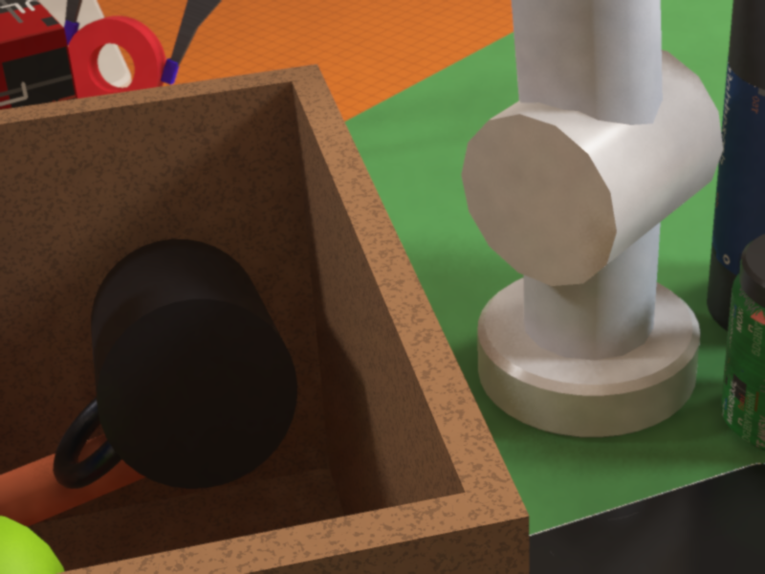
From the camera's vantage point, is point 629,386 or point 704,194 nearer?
point 629,386

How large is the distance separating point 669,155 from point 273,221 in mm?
195

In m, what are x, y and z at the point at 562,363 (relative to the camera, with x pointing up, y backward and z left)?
(-0.040, -0.740, -0.094)

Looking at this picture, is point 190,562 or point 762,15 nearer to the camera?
point 190,562

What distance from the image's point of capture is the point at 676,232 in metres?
0.91

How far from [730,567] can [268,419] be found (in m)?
0.24

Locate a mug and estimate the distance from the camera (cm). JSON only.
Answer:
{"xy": [181, 372], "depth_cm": 53.8}

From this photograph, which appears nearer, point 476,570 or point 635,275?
point 476,570

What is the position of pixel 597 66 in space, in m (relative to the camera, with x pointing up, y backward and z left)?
(0.101, -0.653, -0.098)

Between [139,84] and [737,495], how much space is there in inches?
18.89

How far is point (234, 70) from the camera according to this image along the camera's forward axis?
3.17 m

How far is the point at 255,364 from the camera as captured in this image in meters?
0.54

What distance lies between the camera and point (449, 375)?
43.1 centimetres

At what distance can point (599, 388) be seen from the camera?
72.3cm

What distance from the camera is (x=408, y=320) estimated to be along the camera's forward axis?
0.46 metres

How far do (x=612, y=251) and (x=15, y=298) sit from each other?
0.28 metres

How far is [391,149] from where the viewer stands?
1020mm

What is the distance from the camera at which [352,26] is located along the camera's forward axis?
3337 millimetres
